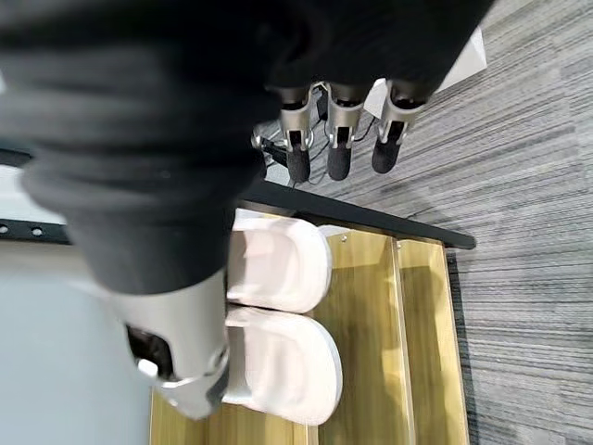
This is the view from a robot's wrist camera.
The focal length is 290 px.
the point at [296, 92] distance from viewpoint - 116 mm
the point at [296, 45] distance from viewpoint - 56 mm
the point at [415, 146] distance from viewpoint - 711 mm
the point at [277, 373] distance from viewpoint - 304 mm
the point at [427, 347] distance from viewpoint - 537 mm
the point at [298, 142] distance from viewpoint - 160 mm
